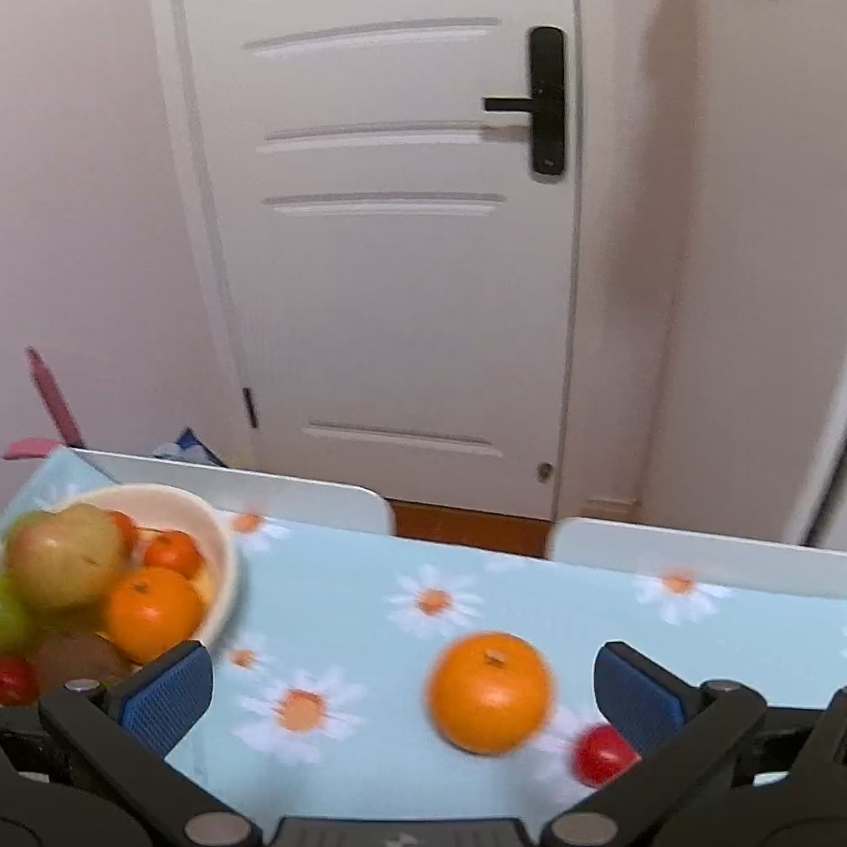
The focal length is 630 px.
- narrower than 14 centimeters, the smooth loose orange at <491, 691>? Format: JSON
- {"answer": true}
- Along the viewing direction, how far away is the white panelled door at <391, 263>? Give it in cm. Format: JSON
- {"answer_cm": 118.2}
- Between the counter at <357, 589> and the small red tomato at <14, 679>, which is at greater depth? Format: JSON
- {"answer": "counter"}
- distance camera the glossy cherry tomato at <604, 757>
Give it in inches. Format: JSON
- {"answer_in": 10.1}
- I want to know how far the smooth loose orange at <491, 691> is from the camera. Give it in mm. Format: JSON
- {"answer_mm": 267}
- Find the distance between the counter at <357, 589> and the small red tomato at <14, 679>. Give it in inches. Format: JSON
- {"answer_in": 8.4}
